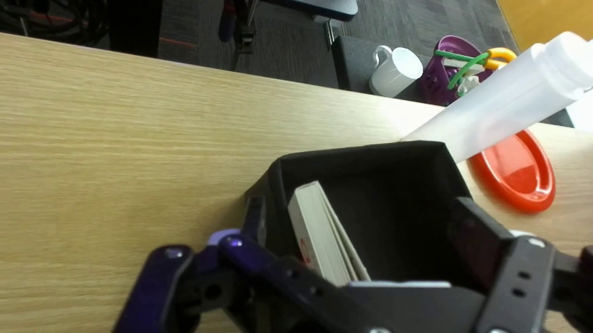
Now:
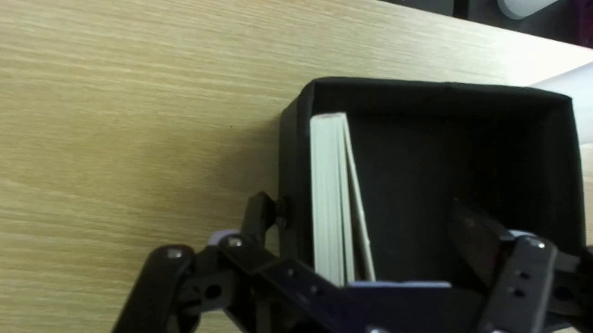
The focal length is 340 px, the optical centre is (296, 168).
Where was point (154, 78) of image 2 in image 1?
[131, 149]
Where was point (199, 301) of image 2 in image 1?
on the gripper
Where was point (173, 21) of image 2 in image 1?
[142, 104]
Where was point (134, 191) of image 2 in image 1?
[121, 251]
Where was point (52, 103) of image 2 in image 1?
[32, 180]
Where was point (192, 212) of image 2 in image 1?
hidden
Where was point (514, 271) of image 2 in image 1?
on the gripper
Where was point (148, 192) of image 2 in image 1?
[135, 250]
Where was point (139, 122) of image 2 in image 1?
[120, 188]
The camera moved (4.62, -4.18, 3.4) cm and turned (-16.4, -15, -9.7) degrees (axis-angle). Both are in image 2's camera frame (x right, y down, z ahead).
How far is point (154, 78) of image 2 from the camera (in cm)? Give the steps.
In image 1: (131, 149)
Lens distortion: small
With the camera's turn undone = (131, 149) rotated by (16.4, 15, 9.7) degrees = (237, 33)
Parallax in x = 237 - 154 = 83 px
Pixels from centre = 237 - 296 = -59 px
Depth = (focal length * move right - pixels from centre * move ahead) / parallax = (340 * 4.62 - (-59) * 3.4) / 83 = (1570.8 - (-200.6)) / 83 = 1771.4 / 83 = 21.3 cm
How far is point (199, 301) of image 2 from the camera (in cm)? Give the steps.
In image 1: it moves with the camera, so can't triangulate
Estimated depth ≈ 11.3 cm
